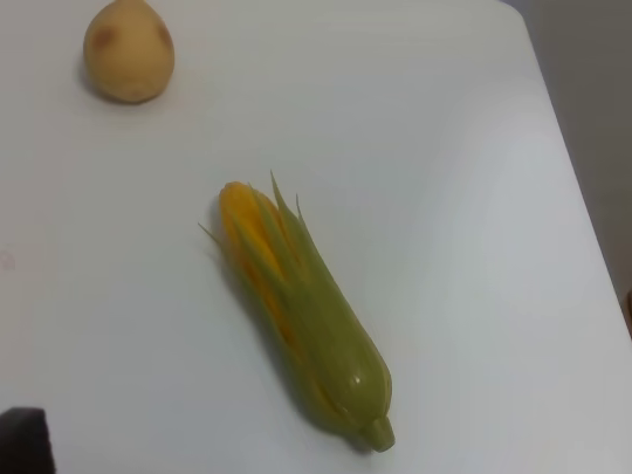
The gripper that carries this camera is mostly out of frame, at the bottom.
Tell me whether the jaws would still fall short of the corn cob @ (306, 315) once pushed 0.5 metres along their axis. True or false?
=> false
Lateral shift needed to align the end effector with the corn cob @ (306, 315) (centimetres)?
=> left: 1.7 centimetres
